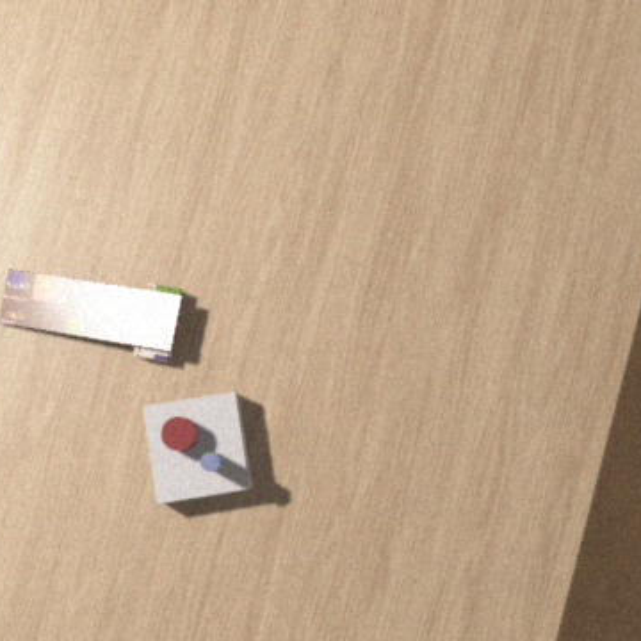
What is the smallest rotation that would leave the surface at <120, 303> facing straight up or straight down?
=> 10 degrees
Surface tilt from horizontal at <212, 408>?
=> 0 degrees
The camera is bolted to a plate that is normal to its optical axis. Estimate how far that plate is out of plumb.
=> 84 degrees
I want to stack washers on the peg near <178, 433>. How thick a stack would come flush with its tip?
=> 2.8 centimetres
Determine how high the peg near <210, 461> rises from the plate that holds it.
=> 5.6 centimetres
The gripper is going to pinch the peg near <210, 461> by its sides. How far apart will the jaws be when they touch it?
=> 1.6 centimetres
